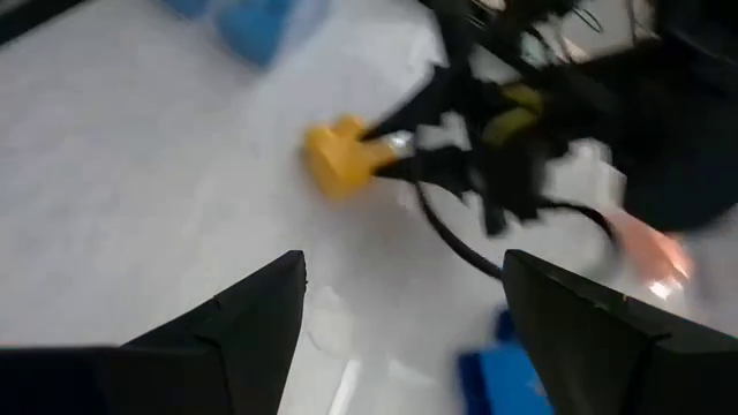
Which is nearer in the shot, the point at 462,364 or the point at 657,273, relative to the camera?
the point at 462,364

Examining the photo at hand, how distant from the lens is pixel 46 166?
0.797ft

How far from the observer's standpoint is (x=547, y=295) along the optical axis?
0.084 meters

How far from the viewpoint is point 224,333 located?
61 mm

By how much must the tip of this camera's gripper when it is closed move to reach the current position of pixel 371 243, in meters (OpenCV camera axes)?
(-0.007, 0.013, 0.206)

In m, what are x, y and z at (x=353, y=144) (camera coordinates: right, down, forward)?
(-0.012, -0.051, 0.312)

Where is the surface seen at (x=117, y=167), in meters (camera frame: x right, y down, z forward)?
(-0.176, -0.027, 0.261)

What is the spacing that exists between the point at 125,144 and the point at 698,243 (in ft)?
2.248

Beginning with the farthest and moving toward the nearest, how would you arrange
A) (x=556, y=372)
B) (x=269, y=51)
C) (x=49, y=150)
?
(x=269, y=51)
(x=49, y=150)
(x=556, y=372)

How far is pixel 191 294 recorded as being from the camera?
0.244 meters

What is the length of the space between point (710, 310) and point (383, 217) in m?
0.448

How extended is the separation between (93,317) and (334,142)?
0.201 meters

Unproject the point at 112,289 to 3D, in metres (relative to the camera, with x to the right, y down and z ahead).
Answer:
(-0.156, 0.051, 0.227)

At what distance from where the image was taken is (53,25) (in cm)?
28.8

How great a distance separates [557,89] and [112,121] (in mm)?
310

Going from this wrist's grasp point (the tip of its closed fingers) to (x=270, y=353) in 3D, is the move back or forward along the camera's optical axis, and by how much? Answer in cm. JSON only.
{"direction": "back", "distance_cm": 3.1}

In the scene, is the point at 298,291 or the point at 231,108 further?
the point at 231,108

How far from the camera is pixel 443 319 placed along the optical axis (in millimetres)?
309

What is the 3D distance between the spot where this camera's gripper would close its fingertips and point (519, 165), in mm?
136

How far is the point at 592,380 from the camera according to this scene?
0.230ft

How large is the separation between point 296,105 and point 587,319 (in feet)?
1.052

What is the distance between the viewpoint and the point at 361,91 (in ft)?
1.286

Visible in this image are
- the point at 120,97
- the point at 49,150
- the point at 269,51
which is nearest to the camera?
the point at 49,150

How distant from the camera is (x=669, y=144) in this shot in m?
0.174

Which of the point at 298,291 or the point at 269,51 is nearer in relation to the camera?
the point at 298,291

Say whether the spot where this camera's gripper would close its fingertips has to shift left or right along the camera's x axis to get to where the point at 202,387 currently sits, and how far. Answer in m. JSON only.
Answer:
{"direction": "left", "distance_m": 0.034}
